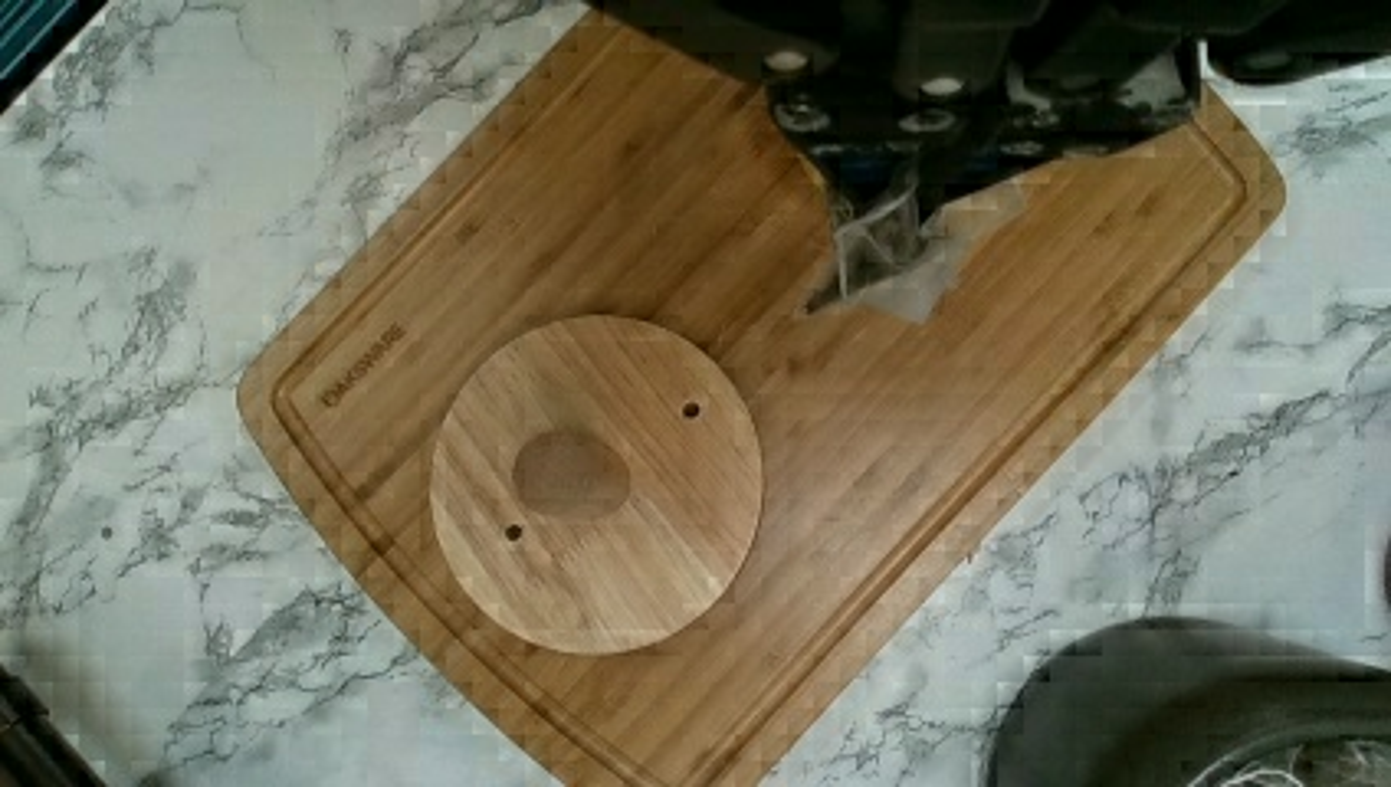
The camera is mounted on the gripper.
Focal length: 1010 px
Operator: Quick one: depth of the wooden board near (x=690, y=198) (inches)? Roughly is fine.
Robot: 18 in
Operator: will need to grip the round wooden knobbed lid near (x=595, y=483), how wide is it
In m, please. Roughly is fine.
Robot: 0.14 m
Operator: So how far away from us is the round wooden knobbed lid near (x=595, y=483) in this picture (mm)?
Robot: 374 mm
